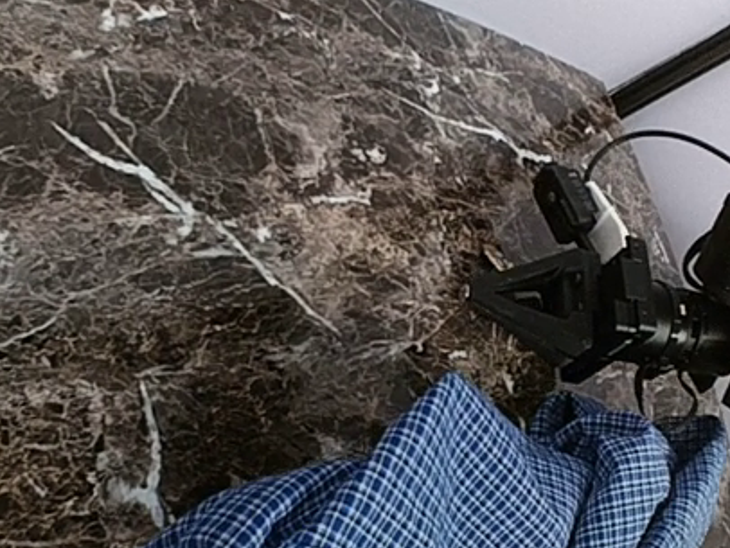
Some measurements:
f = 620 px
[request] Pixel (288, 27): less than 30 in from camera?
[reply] yep
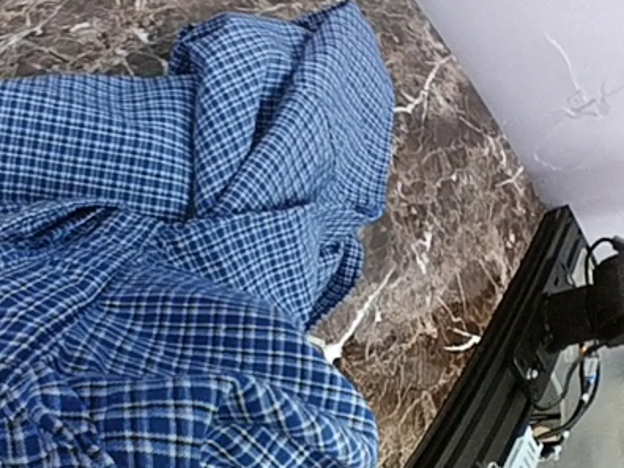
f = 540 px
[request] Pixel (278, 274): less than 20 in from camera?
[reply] yep
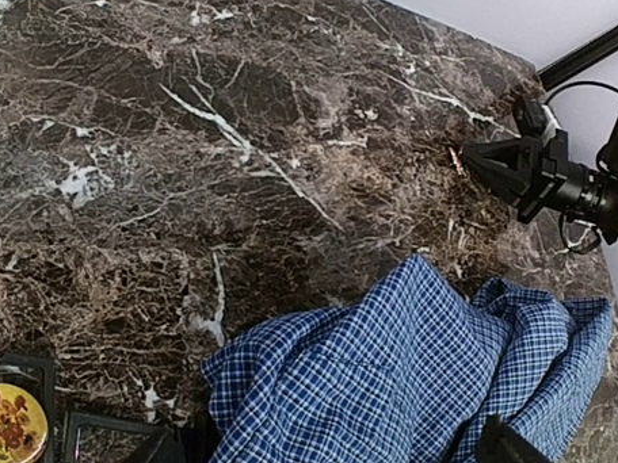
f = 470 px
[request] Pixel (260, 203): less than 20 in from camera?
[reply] yep
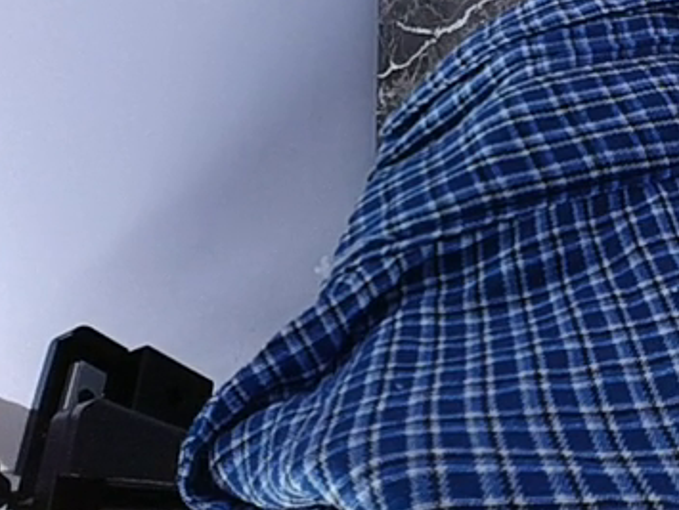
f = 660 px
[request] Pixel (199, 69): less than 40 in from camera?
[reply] yep
